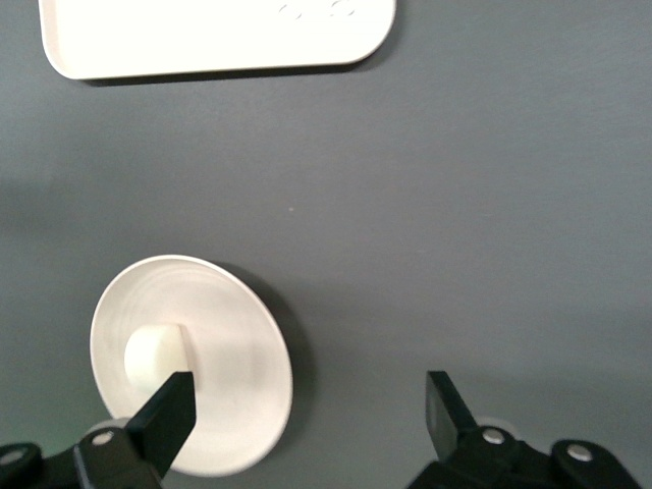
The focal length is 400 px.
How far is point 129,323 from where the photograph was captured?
0.363 meters

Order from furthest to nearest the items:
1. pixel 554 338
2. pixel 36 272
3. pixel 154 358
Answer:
pixel 36 272, pixel 154 358, pixel 554 338

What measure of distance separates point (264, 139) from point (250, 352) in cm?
18.1

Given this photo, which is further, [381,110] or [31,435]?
[31,435]

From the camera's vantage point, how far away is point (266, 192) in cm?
32.5

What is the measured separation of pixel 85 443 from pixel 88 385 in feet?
1.190

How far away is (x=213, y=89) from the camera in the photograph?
322 mm

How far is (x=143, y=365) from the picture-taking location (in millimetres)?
340

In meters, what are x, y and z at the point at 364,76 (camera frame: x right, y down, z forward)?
(0.026, -0.126, 0.293)

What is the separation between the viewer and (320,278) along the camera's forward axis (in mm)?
325

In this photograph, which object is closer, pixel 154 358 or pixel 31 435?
pixel 154 358

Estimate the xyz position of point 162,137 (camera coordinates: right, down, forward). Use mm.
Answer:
(-144, -95, 340)

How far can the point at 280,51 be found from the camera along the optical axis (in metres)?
0.302

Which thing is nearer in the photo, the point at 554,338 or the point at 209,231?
the point at 554,338

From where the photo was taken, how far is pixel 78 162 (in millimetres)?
365

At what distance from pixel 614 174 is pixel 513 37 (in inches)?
4.54

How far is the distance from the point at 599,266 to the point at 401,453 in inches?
8.42

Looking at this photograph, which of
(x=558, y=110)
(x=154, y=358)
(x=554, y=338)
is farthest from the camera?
(x=154, y=358)

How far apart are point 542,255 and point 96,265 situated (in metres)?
0.390

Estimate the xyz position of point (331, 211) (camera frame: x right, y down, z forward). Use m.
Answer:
(0.002, -0.028, 0.314)

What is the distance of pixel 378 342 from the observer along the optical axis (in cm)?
32.1

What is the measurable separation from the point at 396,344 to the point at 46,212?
356 mm

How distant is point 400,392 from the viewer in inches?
12.73
